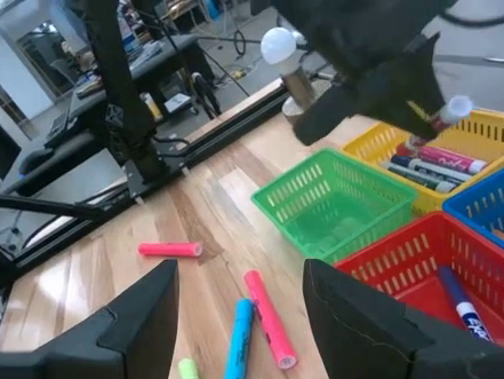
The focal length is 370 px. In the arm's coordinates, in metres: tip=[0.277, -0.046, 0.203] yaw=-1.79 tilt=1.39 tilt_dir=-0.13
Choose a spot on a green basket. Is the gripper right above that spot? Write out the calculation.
Green basket: pixel (335, 204)
Spot straight below the gripper: below the image
Error right in the image ≈ 0.061 m
Error up in the image ≈ 0.300 m
Image right, in the arm's axes = (cos(yaw), sin(yaw)) = (cos(-1.79), sin(-1.79)) = (-0.217, -0.976)
Image up, in the arm's axes = (-sin(yaw), cos(yaw)) = (0.976, -0.217)
Move = error right × image right + error up × image up = 0.061 × (-0.217, -0.976) + 0.300 × (0.976, -0.217) = (0.280, -0.125) m
Goal = tip + move = (0.277, -0.046) + (0.280, -0.125) = (0.557, -0.171) m
Length of the move = √(0.280² + (-0.125)²) = 0.307 m
Lined up (within 0.02 m)? 0.307 ≥ 0.02, so no
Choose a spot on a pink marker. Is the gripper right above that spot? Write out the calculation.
Pink marker: pixel (285, 355)
Spot straight below the gripper: below the image
Error right in the image ≈ -0.035 m
Error up in the image ≈ 0.115 m
Image right, in the arm's axes = (cos(yaw), sin(yaw)) = (cos(-1.79), sin(-1.79)) = (-0.217, -0.976)
Image up, in the arm's axes = (-sin(yaw), cos(yaw)) = (0.976, -0.217)
Move = error right × image right + error up × image up = -0.035 × (-0.217, -0.976) + 0.115 × (0.976, -0.217) = (0.120, 0.009) m
Goal = tip + move = (0.277, -0.046) + (0.120, 0.009) = (0.397, -0.037) m
Length of the move = √(0.120² + 0.009²) = 0.120 m
Lined up (within 0.02 m)? 0.120 ≥ 0.02, so no
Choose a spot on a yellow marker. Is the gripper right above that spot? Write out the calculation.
Yellow marker: pixel (188, 368)
Spot straight below the gripper: below the image
Error right in the image ≈ -0.131 m
Error up in the image ≈ 0.135 m
Image right, in the arm's axes = (cos(yaw), sin(yaw)) = (cos(-1.79), sin(-1.79)) = (-0.217, -0.976)
Image up, in the arm's axes = (-sin(yaw), cos(yaw)) = (0.976, -0.217)
Move = error right × image right + error up × image up = -0.131 × (-0.217, -0.976) + 0.135 × (0.976, -0.217) = (0.160, 0.099) m
Goal = tip + move = (0.277, -0.046) + (0.160, 0.099) = (0.437, 0.053) m
Length of the move = √(0.160² + 0.099²) = 0.188 m
Lined up (within 0.02 m)? 0.188 ≥ 0.02, so no
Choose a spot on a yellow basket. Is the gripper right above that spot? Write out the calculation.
Yellow basket: pixel (497, 136)
Spot straight below the gripper: below the image
Error right in the image ≈ 0.221 m
Error up in the image ≈ 0.255 m
Image right, in the arm's axes = (cos(yaw), sin(yaw)) = (cos(-1.79), sin(-1.79)) = (-0.217, -0.976)
Image up, in the arm's axes = (-sin(yaw), cos(yaw)) = (0.976, -0.217)
Move = error right × image right + error up × image up = 0.221 × (-0.217, -0.976) + 0.255 × (0.976, -0.217) = (0.201, -0.271) m
Goal = tip + move = (0.277, -0.046) + (0.201, -0.271) = (0.478, -0.317) m
Length of the move = √(0.201² + (-0.271)²) = 0.337 m
Lined up (within 0.02 m)? 0.337 ≥ 0.02, so no
